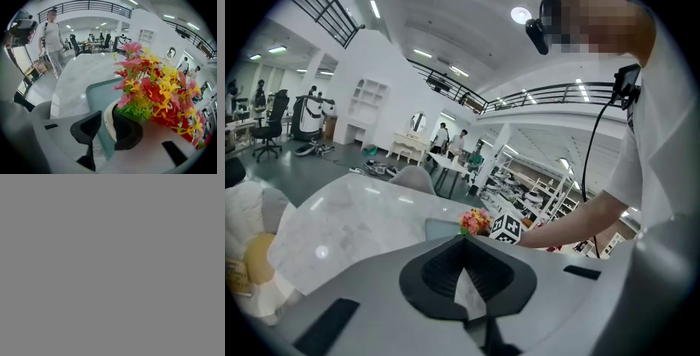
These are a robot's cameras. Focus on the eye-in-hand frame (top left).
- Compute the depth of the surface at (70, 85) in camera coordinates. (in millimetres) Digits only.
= 241
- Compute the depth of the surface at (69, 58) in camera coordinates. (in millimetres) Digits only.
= 2464
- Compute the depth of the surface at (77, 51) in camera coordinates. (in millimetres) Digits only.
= 1345
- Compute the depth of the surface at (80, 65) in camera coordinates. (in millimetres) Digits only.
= 377
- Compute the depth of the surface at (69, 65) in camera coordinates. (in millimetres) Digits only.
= 377
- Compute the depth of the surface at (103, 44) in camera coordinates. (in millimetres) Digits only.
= 2616
